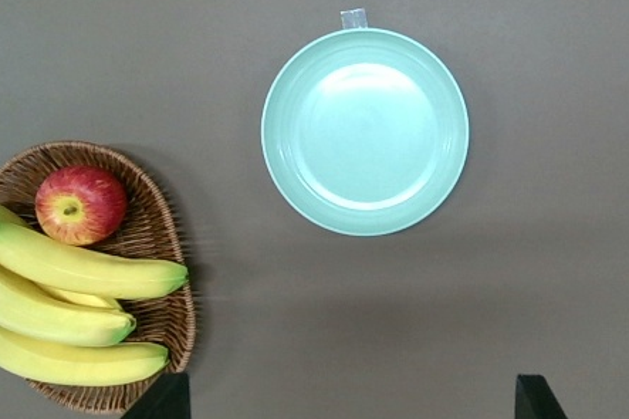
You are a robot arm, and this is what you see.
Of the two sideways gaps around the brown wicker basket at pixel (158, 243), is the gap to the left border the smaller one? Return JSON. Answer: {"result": "yes"}
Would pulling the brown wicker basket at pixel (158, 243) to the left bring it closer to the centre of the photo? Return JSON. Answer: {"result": "no"}
